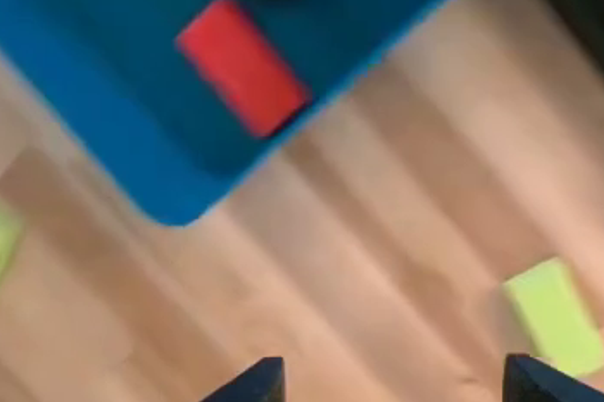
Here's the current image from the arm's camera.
end effector to the red block at (223,45) axial	0.187 metres
the oblong yellow-green block at (541,290) depth	0.284 metres
sideways and up-down gripper shift to the red block at (223,45)	left: 0.068 metres, up: 0.068 metres
fingertip-to-oblong yellow-green block at (541,290) lateral offset	right: 0.088 metres
